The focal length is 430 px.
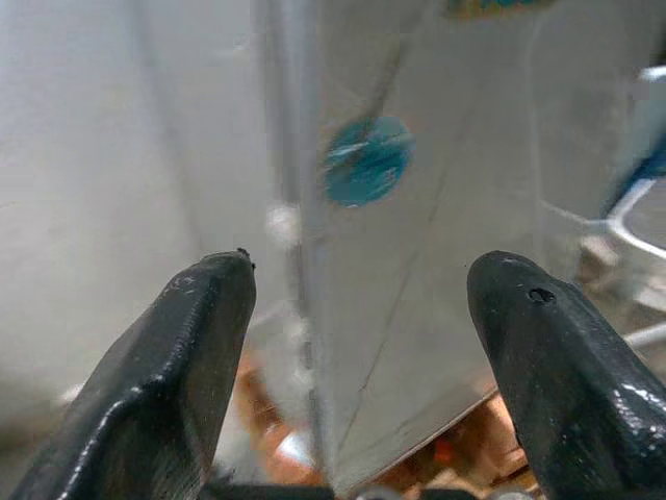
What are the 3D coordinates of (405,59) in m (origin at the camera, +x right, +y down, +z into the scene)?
(0.046, -0.123, 0.273)

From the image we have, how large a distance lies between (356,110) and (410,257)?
0.537 ft

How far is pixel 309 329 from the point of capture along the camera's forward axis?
1.376 feet

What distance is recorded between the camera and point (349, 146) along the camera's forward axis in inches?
11.33

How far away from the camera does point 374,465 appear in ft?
2.046

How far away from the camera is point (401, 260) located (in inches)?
15.27

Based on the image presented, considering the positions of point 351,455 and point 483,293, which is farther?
point 351,455

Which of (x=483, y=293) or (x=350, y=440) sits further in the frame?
(x=350, y=440)

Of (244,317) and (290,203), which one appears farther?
(290,203)

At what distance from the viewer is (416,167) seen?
33.1 cm

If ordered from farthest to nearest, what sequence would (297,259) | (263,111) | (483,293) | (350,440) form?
(350,440) → (297,259) → (263,111) → (483,293)

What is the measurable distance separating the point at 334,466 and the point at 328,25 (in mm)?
522

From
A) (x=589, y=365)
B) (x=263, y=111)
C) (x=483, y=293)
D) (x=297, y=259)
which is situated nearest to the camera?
(x=589, y=365)

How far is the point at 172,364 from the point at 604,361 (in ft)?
0.202

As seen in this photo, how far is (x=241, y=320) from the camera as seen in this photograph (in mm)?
93

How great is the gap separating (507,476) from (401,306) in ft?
1.792

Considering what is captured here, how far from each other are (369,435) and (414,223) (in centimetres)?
33.1

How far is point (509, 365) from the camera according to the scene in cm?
8.2

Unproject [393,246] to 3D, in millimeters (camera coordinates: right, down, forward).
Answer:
(52, -2, 371)

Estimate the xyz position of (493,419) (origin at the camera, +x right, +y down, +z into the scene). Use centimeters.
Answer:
(27.9, 29.7, 73.4)

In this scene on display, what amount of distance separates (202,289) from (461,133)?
310mm

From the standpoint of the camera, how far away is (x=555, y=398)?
0.067 meters

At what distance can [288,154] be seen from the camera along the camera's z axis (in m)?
0.311
